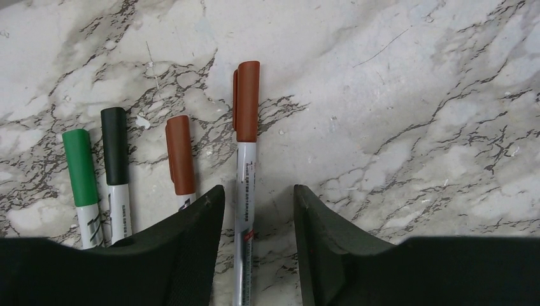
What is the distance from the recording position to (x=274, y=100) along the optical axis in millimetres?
152

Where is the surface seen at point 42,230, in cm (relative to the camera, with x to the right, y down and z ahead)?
(-13.6, 4.4, 16.1)

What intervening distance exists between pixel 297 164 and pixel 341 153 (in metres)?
0.02

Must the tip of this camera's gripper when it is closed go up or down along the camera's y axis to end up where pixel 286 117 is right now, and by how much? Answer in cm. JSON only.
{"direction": "up", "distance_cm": 4.0}

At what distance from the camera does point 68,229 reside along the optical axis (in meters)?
0.16

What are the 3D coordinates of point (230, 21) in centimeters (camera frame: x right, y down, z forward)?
(-2.3, -7.4, 15.1)

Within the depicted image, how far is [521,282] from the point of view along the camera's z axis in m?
0.03

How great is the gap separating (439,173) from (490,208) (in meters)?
0.03

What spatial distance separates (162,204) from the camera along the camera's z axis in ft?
0.52

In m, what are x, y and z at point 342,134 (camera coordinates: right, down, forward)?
(0.038, -0.012, 0.151)

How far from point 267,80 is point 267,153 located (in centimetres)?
4.1

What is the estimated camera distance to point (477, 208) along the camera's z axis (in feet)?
0.49

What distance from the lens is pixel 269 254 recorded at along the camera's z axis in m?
0.16

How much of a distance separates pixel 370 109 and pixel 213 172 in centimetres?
9.3

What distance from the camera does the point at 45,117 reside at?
0.518 ft

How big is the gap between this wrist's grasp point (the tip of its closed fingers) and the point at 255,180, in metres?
0.007

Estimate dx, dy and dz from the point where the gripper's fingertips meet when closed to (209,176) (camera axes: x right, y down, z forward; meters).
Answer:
(-0.028, -0.007, 0.006)

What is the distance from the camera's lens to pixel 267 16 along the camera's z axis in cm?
15.0

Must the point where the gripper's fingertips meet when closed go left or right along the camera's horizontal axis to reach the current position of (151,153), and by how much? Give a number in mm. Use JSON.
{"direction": "left", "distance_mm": 62}

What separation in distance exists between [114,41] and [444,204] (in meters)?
0.20

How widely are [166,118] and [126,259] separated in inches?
4.67

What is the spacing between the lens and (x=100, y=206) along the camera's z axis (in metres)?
0.16
